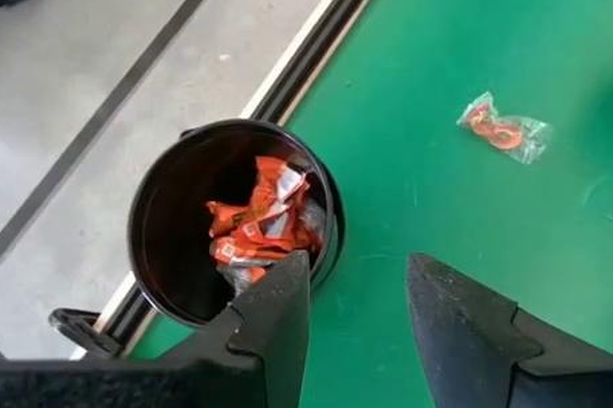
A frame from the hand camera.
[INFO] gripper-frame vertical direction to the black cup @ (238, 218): Down.
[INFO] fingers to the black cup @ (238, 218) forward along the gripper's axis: 0.243 m.
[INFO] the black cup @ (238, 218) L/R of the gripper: Left.
